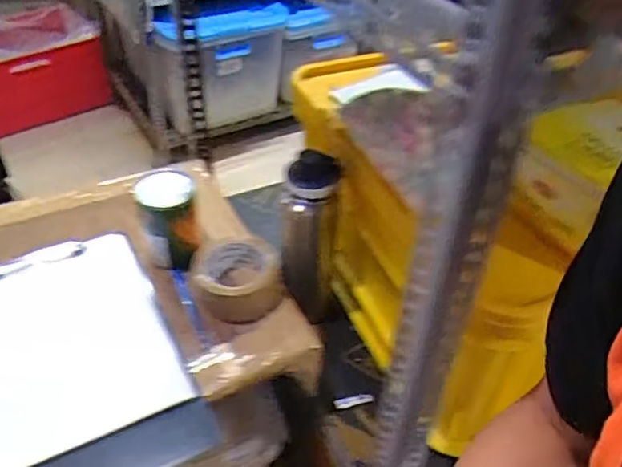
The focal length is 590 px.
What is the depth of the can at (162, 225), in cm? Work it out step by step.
Opposite edges: (157, 170), (188, 269)
Real size ≈ 12.9 cm
Apparent size = √((188 − 157)² + (269 − 170)²) = 104 px
Distance = focal length × real size ÷ apparent size = 590 × 12.9 ÷ 104 = 73.2 cm
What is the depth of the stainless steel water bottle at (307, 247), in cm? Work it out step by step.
Opposite edges: (317, 151), (307, 318)
Real size ≈ 22.3 cm
Apparent size = √((317 − 307)² + (318 − 151)²) = 167 px
Distance = focal length × real size ÷ apparent size = 590 × 22.3 ÷ 167 = 78.8 cm
